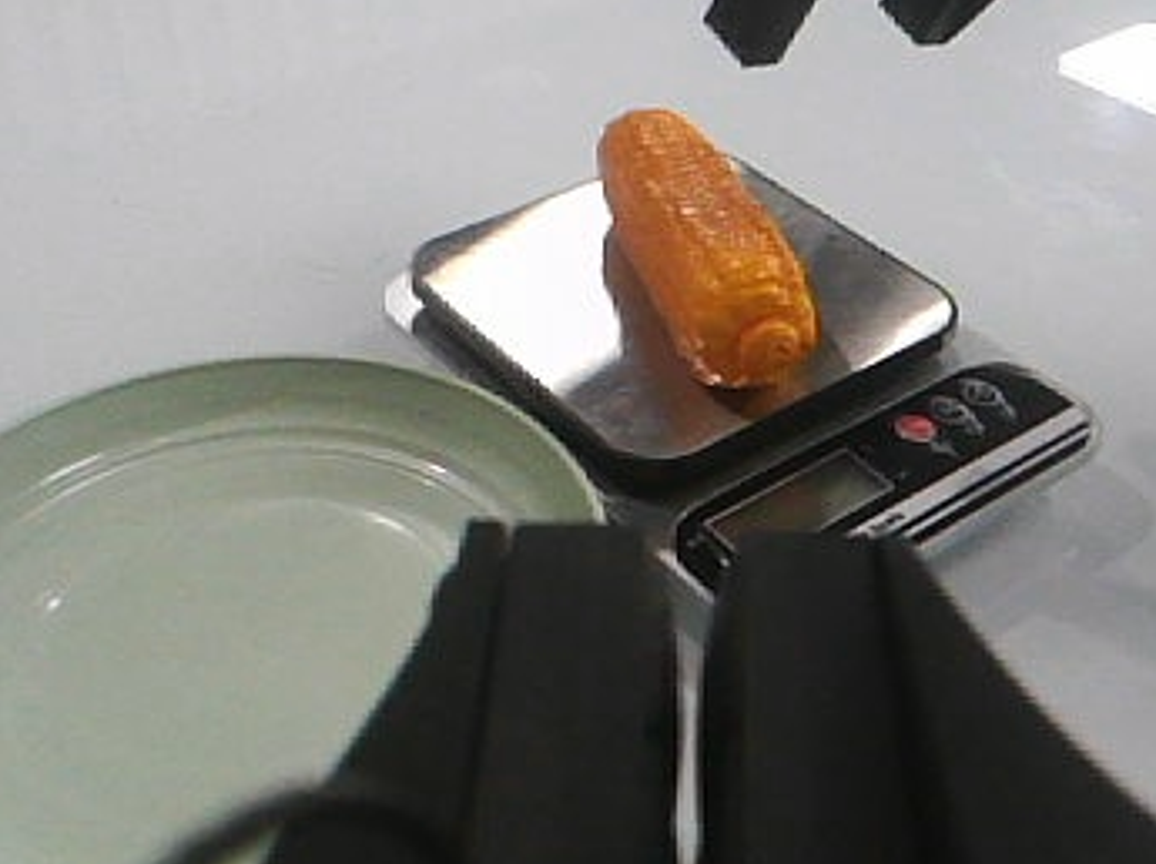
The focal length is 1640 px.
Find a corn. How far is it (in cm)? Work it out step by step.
Pixel: (705, 246)
Edge pixels: (642, 292), (769, 211)
Apparent size = √((769 − 642)² + (292 − 211)²) = 151 px
Physical size ≈ 4.5 cm
Depth = focal length × physical size / apparent size = 1640 × 4.5 / 151 = 48.9 cm
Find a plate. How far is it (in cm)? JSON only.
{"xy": [118, 607], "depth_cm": 44.1}
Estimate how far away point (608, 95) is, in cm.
71.8
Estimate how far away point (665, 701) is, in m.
0.09
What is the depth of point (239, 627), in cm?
43.7
